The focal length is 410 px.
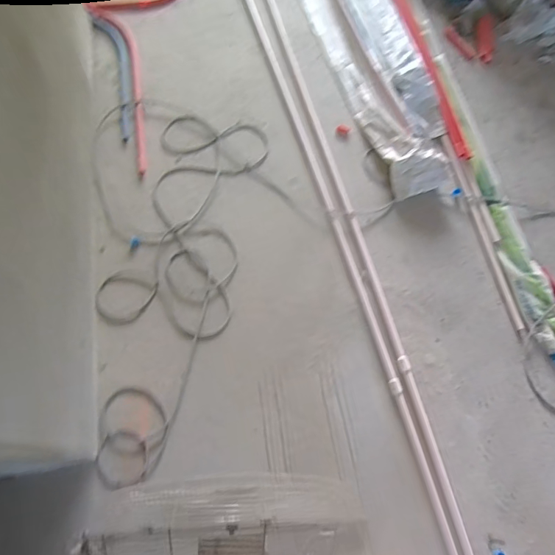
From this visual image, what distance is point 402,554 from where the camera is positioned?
3.300 ft

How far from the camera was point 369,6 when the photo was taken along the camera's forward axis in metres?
1.79

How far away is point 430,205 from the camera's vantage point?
4.715 ft

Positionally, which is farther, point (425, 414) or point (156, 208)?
point (156, 208)

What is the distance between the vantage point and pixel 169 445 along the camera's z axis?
1.08m

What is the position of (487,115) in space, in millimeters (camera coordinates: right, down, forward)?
(843, -651, 1652)

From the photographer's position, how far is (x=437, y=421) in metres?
1.14

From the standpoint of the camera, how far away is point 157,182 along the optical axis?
1.39m

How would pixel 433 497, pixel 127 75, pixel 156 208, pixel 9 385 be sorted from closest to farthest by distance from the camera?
pixel 9 385, pixel 433 497, pixel 156 208, pixel 127 75

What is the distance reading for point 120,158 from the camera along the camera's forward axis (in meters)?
1.40

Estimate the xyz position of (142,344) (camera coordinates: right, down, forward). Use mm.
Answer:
(-380, 187, 1159)

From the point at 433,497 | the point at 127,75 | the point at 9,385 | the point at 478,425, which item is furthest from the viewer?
the point at 127,75

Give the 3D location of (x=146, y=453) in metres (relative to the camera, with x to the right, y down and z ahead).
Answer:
(-0.337, 0.453, 1.063)

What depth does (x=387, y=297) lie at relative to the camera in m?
1.28

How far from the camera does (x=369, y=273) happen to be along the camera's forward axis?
1312mm

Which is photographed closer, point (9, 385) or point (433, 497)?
point (9, 385)

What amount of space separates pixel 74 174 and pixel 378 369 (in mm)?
1079

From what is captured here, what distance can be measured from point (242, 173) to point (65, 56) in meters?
0.68

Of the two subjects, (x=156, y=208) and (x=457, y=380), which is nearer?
(x=457, y=380)

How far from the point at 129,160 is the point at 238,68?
615 millimetres

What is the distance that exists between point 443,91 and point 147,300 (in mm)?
1359

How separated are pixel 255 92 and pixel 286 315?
2.992 ft

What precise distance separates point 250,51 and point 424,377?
142.2 cm
